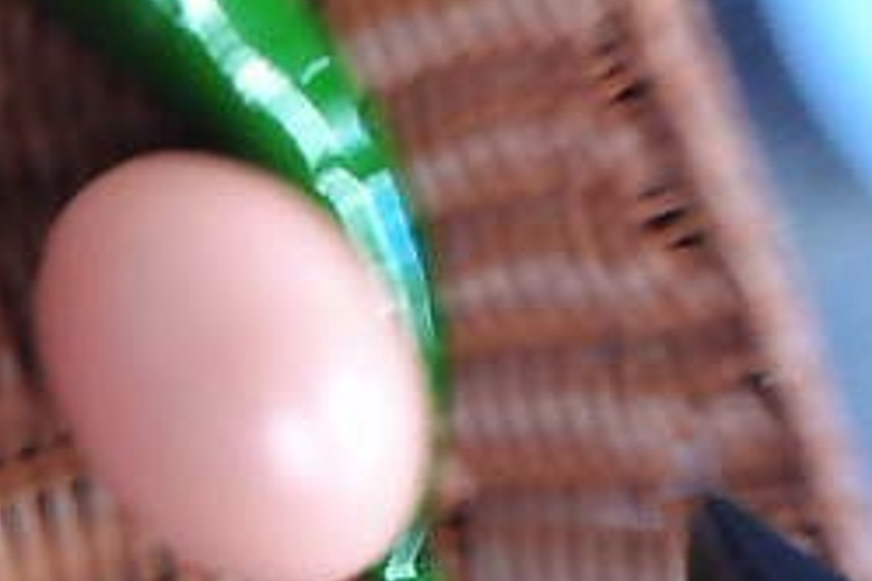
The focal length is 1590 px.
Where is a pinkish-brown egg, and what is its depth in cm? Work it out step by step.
Location: (225, 351)
Edges: (129, 161), (338, 578)
Apparent span = sqrt((338 - 129)^2 + (578 - 161)^2) = 466 px
True span: about 5.9 cm
Distance = focal length * true span / apparent span = 1590 * 5.9 / 466 = 20.1 cm
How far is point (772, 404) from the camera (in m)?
0.222
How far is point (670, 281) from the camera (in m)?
0.226
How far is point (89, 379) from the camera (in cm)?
19.4
